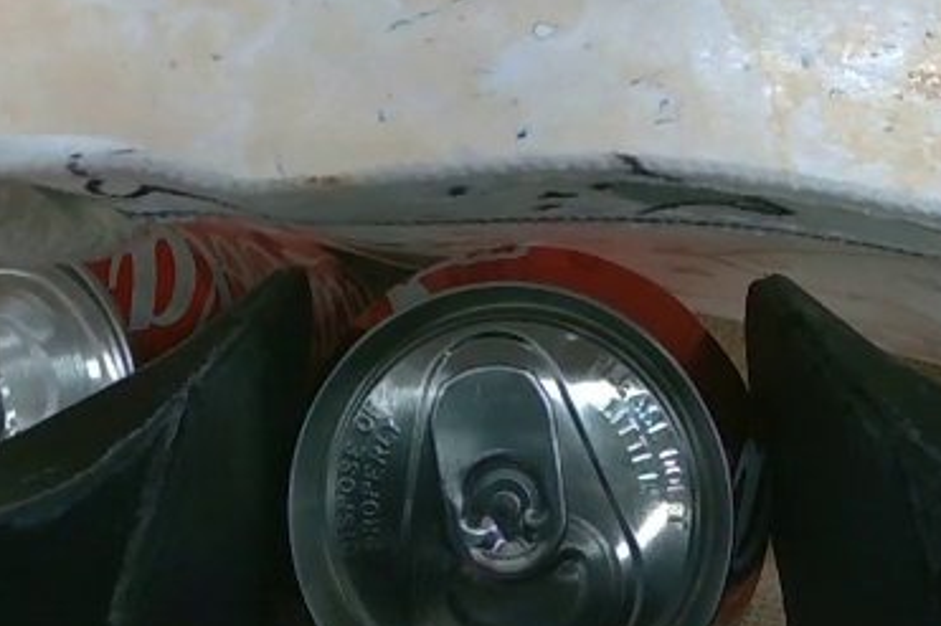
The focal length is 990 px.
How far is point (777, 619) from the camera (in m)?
0.22
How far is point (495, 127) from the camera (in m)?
0.24
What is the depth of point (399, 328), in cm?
12.1
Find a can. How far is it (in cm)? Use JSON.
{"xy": [526, 505], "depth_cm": 11.7}
